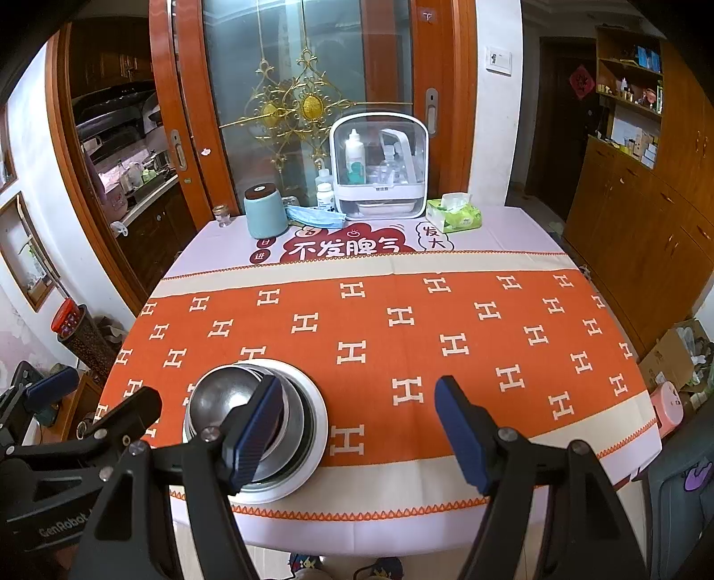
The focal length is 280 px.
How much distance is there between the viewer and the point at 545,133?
2.058 metres

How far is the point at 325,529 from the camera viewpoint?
251mm

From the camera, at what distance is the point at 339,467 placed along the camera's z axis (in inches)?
12.26

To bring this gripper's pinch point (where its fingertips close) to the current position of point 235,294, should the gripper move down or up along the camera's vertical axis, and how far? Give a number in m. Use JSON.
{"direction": "up", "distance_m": 0.064}

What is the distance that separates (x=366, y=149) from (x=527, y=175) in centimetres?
322.5

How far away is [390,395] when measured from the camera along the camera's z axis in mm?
386

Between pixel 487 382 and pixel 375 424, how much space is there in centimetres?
18.9

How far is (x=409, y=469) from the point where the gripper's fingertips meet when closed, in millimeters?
256

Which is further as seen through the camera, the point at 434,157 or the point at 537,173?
the point at 537,173

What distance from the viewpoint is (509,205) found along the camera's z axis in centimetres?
248.8

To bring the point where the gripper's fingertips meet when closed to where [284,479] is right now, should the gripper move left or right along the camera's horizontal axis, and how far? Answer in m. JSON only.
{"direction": "left", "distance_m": 0.093}

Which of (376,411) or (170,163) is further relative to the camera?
(170,163)

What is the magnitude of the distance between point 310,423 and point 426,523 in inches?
8.05

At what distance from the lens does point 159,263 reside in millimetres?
1383

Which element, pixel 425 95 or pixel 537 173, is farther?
pixel 537 173

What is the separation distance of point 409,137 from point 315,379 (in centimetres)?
61.3

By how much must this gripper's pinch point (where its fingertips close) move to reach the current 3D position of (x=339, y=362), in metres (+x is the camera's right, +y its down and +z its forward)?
(-0.031, 0.052, 0.302)

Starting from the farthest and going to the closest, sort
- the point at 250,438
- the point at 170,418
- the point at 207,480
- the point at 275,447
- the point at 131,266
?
1. the point at 131,266
2. the point at 170,418
3. the point at 275,447
4. the point at 250,438
5. the point at 207,480

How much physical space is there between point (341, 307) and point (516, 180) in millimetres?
3502

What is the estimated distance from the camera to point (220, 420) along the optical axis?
0.916ft

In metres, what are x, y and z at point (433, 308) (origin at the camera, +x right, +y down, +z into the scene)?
(0.142, 0.003, 0.501)

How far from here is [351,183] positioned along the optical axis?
69.0 cm

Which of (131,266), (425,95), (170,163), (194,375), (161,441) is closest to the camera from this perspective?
(161,441)

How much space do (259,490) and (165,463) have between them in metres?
0.278

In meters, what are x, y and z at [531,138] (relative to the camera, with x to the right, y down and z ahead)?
(2.095, -2.041, 2.318)

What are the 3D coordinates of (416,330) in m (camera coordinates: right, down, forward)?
(0.101, 0.040, 0.467)

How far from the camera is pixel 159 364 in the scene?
0.429 metres
